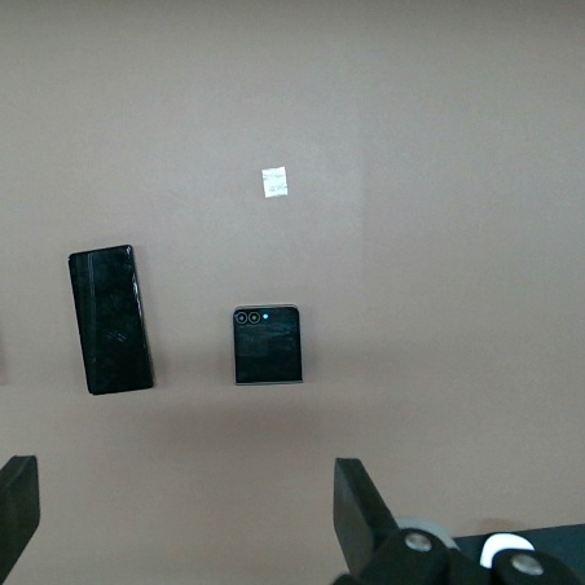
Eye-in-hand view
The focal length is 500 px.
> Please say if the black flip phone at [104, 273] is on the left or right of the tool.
Left
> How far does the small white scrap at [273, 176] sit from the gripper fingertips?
410 millimetres
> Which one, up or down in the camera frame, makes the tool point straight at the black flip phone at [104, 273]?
Up
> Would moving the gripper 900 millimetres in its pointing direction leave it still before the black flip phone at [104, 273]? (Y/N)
N
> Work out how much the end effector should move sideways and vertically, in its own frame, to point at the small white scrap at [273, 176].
Right by 68 millimetres, up by 139 millimetres
